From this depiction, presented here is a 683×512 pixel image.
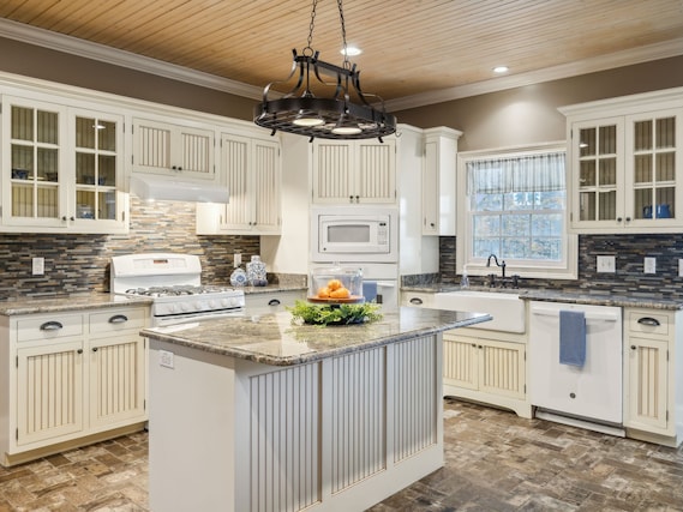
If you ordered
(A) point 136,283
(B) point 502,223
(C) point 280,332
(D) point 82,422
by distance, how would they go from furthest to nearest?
(B) point 502,223 → (A) point 136,283 → (D) point 82,422 → (C) point 280,332

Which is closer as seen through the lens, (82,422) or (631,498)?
(631,498)

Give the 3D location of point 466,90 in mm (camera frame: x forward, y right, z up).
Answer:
(5326, 1160, 1542)

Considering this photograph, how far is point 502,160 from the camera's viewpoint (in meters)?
5.19

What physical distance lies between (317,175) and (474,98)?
165cm

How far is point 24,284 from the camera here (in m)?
3.89

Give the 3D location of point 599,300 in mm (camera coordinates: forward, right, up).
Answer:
(3982, 1783, -307)

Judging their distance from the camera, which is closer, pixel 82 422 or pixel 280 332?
pixel 280 332

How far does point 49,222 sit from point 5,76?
0.94 meters

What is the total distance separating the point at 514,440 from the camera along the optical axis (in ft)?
12.7

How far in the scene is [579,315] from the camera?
402 cm

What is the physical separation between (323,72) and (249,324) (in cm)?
279

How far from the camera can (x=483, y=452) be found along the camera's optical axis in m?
3.65

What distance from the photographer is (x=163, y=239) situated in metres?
4.74

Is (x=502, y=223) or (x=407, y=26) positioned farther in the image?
(x=502, y=223)

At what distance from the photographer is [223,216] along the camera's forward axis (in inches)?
190

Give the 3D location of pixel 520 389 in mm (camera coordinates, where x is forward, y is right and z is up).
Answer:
(4401, 1371, -1022)

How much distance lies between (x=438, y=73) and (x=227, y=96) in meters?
1.90

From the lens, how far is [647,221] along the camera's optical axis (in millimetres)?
4086

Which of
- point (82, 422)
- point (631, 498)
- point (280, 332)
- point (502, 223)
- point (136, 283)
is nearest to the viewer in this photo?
point (280, 332)

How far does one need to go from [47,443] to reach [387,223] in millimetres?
3055

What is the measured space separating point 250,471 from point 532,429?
2.54 m

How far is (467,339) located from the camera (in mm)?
4697
